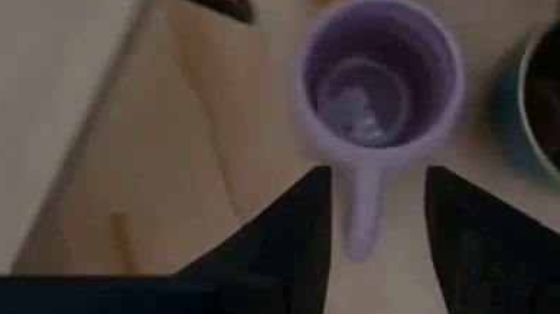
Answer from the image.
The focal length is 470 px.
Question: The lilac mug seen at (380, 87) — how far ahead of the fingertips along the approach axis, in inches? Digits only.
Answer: 7.4

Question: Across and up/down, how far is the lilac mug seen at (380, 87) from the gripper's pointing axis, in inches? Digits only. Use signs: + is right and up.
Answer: 0.5, -1.2

